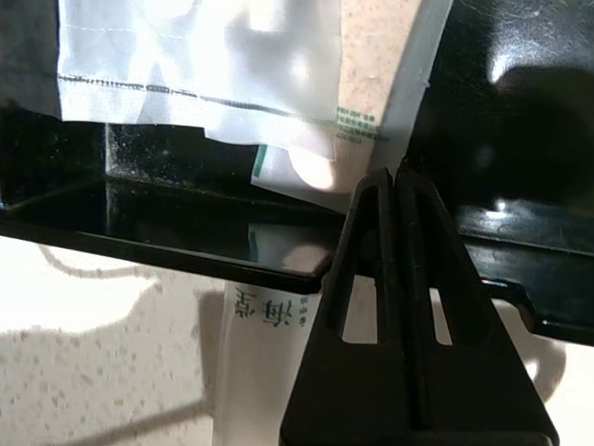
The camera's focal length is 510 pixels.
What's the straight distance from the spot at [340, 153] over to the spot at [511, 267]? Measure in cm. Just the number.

5.7

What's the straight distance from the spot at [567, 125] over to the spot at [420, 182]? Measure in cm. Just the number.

4.8

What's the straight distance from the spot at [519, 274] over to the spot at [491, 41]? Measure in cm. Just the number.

6.2

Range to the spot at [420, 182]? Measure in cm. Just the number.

12.0

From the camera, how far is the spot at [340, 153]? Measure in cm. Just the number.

14.6

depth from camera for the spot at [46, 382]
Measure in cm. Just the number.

21.6

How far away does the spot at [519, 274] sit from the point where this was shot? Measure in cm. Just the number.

13.0

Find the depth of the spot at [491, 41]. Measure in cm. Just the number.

12.9

